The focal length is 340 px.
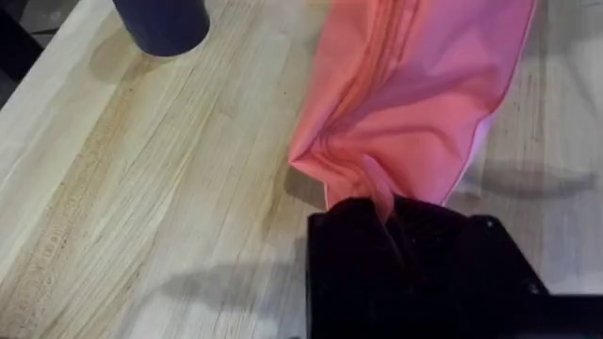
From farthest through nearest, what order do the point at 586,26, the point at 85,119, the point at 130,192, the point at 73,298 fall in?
the point at 586,26
the point at 85,119
the point at 130,192
the point at 73,298

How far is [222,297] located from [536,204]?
24.2 cm

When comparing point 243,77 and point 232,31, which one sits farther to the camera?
point 232,31

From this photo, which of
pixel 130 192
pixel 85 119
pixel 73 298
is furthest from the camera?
pixel 85 119

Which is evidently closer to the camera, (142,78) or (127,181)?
(127,181)

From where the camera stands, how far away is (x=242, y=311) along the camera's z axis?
9.23 inches

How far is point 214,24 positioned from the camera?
33.4cm

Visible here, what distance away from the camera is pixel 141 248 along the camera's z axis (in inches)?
9.92

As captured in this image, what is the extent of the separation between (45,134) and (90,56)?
8.5cm

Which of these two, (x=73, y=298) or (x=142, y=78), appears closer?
(x=73, y=298)

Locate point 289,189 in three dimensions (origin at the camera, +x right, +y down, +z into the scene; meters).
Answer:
(-0.007, 0.013, 0.267)

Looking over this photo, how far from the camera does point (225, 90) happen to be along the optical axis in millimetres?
304

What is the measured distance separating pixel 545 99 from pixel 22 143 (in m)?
0.446

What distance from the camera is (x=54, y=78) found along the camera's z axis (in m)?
0.311

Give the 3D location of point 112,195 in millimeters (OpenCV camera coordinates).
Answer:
(-146, 18, 268)

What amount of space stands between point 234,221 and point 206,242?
0.081 ft

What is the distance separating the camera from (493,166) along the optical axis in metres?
0.273

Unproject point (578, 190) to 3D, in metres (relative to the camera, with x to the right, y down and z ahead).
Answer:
(0.216, 0.014, 0.264)

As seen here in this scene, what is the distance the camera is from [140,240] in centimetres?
25.4

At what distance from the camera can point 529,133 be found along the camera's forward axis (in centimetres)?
28.3

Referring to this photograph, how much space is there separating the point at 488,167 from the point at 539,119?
0.222ft

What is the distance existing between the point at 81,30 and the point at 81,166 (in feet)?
0.486

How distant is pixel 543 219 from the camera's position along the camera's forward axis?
25.5cm
